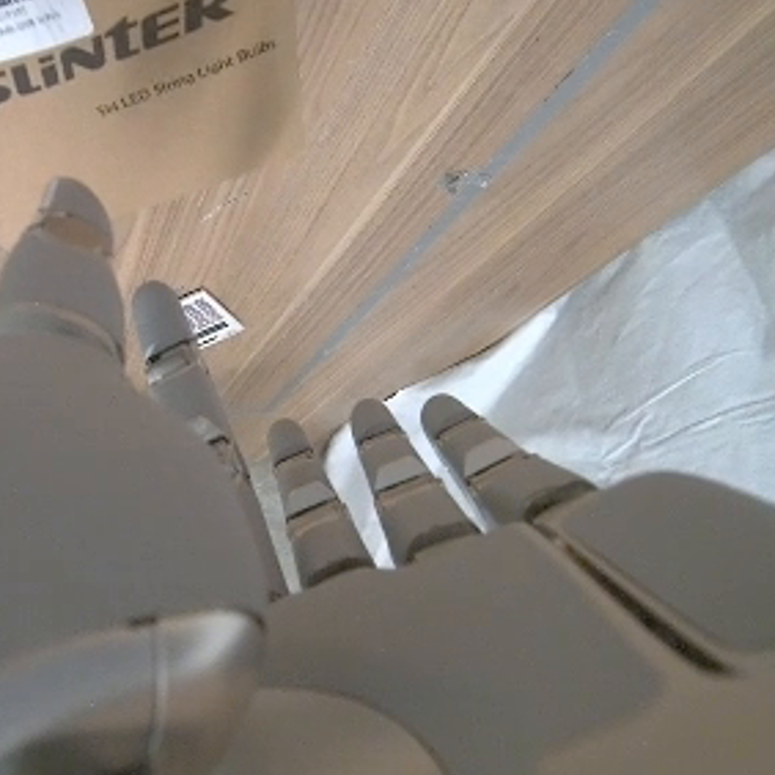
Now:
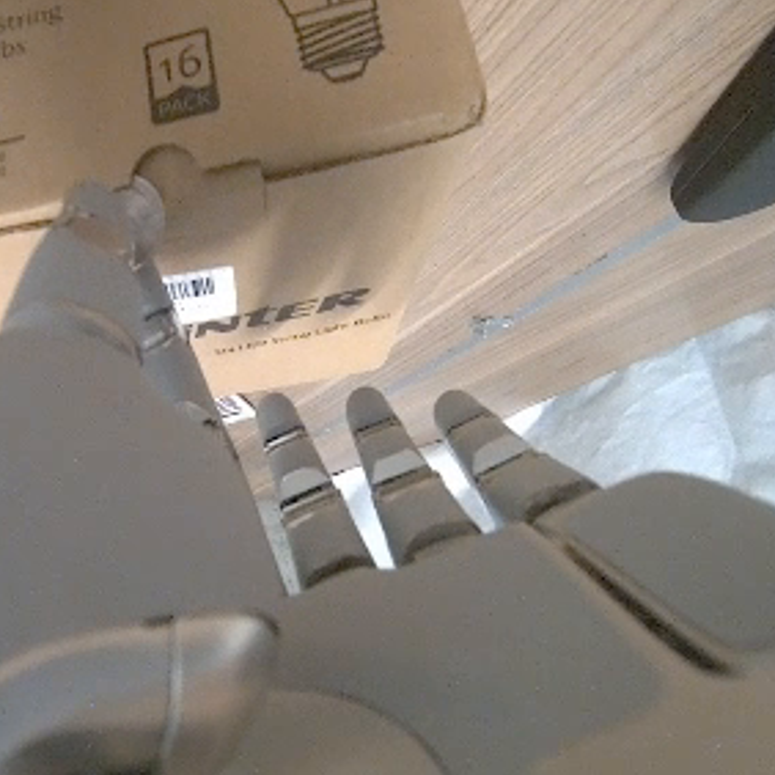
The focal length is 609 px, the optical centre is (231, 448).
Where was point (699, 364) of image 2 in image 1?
[715, 225]
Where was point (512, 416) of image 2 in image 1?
[525, 330]
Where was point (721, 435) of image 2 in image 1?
[747, 295]
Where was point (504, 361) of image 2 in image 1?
[494, 243]
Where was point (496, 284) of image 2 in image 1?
[457, 122]
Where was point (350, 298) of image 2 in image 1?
[216, 5]
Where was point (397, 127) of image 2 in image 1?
out of view
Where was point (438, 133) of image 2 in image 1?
out of view
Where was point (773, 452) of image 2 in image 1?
out of view
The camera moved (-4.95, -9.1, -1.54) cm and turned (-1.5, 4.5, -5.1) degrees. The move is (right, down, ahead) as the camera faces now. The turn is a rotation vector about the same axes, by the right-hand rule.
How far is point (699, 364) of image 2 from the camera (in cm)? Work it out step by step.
In image 1: (715, 225)
Lens distortion: small, but non-square pixels can throw off triangulation
Depth by eye ≈ 61.2 cm
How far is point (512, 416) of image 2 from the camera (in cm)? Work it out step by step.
In image 1: (525, 330)
Lens distortion: small, but non-square pixels can throw off triangulation
Depth by eye ≈ 79.4 cm
